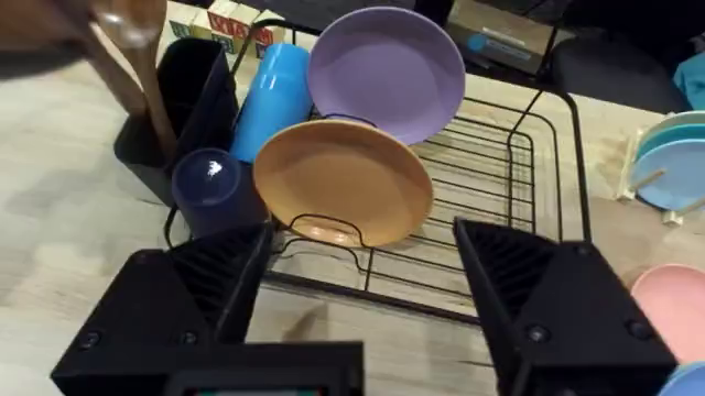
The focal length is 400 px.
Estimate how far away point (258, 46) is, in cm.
55.6
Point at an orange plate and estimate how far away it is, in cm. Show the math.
Position in the image: (338, 172)
Opposite edges: (258, 156), (431, 202)
Span in pixels = sqrt((431 - 258)^2 + (202 - 156)^2) = 179 px
Real span ≈ 17.0 cm
Distance from the camera = focal length * real span / span in pixels = 400 * 17.0 / 179 = 38.0 cm
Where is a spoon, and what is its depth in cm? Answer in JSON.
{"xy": [130, 18], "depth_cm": 34.2}
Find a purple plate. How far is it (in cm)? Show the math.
Position in the image: (386, 65)
Opposite edges: (315, 44), (463, 96)
Span in pixels = sqrt((463 - 315)^2 + (96 - 44)^2) = 157 px
Real span ≈ 17.1 cm
Distance from the camera = focal length * real span / span in pixels = 400 * 17.1 / 157 = 43.6 cm
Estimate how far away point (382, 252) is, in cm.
47.1
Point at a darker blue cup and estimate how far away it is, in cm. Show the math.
Position in the image: (218, 202)
Opposite edges: (177, 205), (252, 177)
Span in pixels = sqrt((252 - 177)^2 + (205 - 177)^2) = 80 px
Real span ≈ 5.9 cm
Distance from the camera = focal length * real span / span in pixels = 400 * 5.9 / 80 = 29.5 cm
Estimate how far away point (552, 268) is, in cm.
13.3
